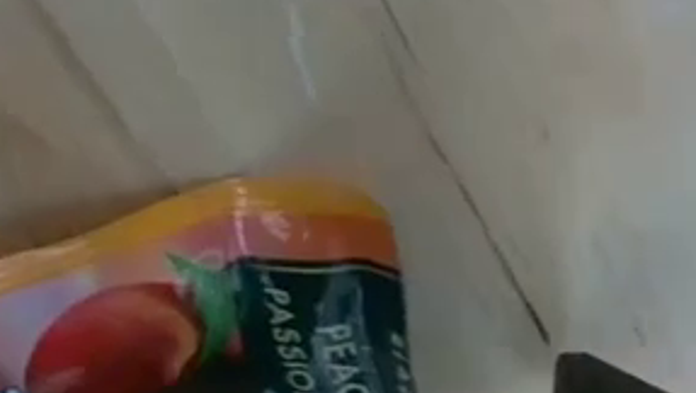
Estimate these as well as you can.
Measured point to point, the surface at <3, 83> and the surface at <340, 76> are 4 centimetres apart.
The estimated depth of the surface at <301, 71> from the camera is 9 centimetres.
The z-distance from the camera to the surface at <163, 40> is 9 centimetres.
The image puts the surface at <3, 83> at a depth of 9 centimetres.
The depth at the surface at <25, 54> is 9 centimetres.
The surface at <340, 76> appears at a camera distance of 9 centimetres.
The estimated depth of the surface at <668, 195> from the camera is 11 centimetres.
